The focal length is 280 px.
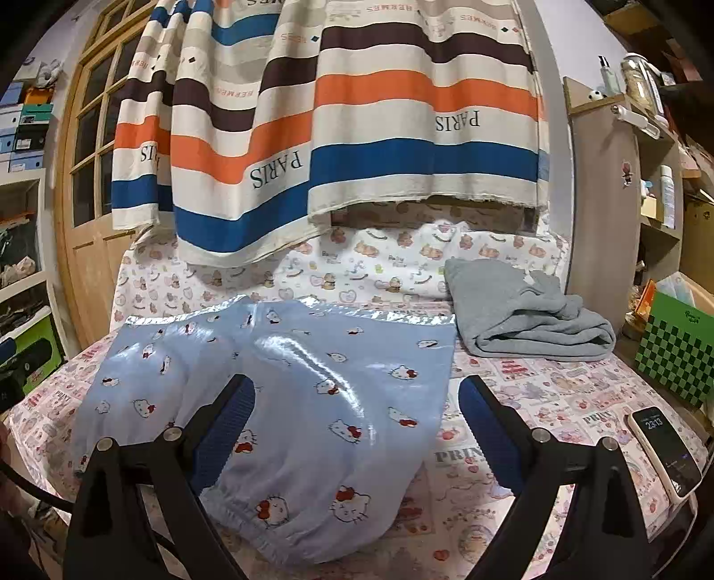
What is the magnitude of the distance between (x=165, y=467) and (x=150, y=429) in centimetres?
22.9

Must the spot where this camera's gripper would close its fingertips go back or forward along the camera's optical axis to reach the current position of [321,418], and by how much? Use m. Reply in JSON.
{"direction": "forward", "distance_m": 0.100}

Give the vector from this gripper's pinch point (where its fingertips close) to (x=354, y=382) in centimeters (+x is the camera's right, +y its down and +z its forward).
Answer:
(-0.3, 4.8, 15.1)

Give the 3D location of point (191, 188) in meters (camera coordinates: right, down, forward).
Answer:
(-0.299, -0.206, 0.399)

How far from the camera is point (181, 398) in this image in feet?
0.809

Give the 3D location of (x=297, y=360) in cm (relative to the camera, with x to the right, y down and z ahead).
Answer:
(-7.1, 6.9, 31.5)

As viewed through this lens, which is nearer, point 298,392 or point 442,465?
point 442,465

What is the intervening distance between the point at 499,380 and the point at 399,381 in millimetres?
122

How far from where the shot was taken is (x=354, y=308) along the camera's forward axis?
49.3 centimetres

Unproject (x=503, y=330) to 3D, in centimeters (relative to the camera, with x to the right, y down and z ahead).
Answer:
(19.0, 3.6, 32.0)

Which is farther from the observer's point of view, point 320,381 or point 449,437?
point 320,381

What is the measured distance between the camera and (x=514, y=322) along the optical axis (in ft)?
1.053

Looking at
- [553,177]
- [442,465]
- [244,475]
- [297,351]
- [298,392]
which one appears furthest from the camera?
[553,177]

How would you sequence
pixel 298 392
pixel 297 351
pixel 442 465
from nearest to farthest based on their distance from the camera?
pixel 442 465, pixel 298 392, pixel 297 351

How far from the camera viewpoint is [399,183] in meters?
0.418

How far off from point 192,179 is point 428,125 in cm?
43.6

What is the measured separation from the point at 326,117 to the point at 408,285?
351 millimetres

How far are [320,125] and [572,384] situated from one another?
0.524m

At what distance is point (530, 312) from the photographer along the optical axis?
1.072 ft

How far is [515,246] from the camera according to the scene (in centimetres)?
50.8

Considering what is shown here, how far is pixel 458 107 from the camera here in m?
0.414

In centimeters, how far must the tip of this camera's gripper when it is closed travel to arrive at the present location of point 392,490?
9.7

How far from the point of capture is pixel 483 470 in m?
0.173

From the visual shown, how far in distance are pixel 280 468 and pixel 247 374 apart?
0.450 feet

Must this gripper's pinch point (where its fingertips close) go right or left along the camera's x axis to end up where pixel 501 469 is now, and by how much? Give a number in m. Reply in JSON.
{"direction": "right", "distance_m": 0.044}

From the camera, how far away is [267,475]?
16.1 cm

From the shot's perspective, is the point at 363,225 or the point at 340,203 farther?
the point at 363,225
